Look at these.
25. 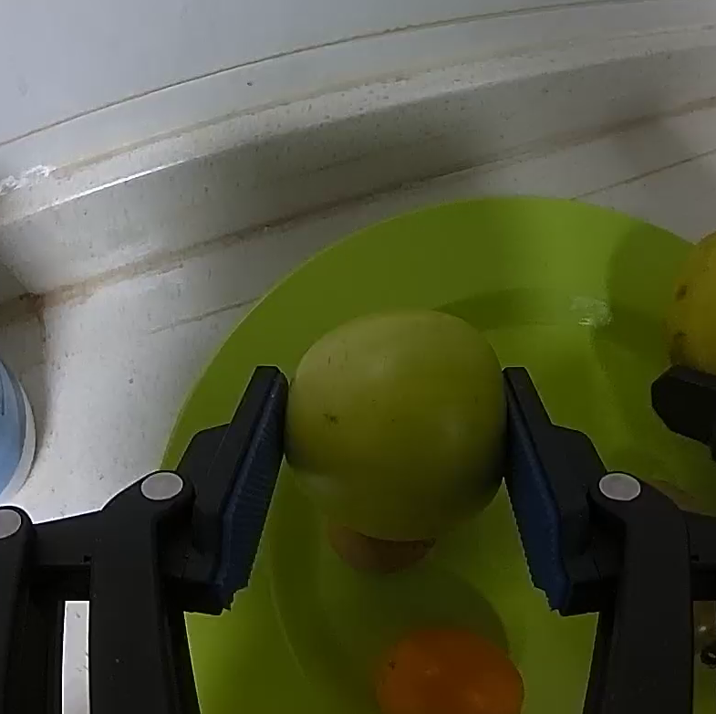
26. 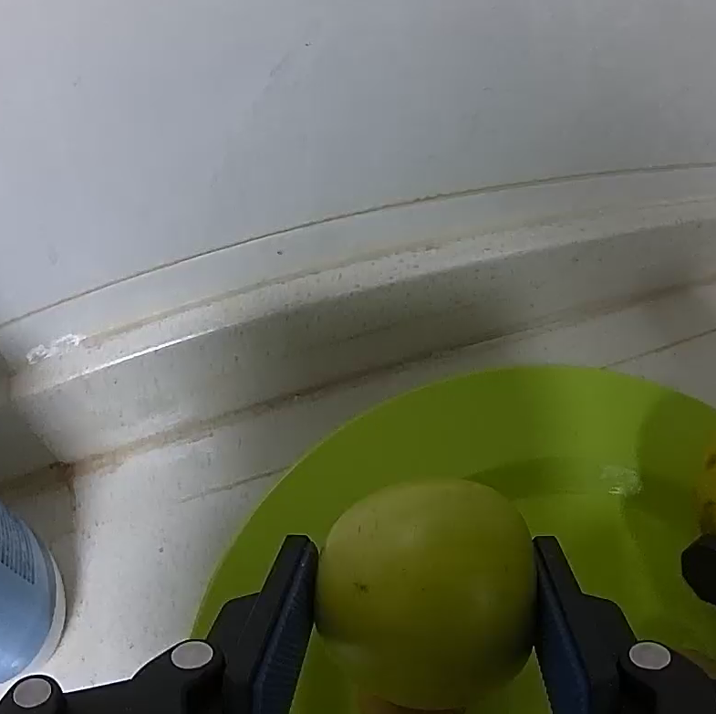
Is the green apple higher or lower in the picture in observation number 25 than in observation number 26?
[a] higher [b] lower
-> a
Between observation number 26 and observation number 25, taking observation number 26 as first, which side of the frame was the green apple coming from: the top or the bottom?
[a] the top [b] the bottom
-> b
